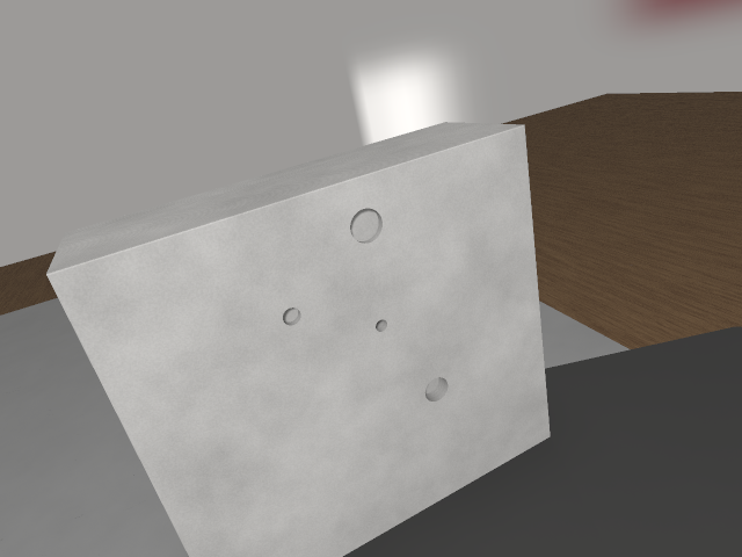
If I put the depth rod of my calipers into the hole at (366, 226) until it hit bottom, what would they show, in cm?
About 0.4 centimeters
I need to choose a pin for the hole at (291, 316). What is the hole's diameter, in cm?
About 0.8 centimeters
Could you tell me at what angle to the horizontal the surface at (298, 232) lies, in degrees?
About 90°
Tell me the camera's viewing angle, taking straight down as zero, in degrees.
About 67°
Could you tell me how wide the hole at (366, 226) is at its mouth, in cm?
About 1.6 centimeters
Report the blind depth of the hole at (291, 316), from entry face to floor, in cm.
About 0.4 centimeters
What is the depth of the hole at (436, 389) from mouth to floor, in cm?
About 0.9 centimeters
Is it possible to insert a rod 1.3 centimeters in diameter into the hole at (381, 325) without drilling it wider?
No
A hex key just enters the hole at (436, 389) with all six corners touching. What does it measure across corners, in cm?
About 1.4 centimeters
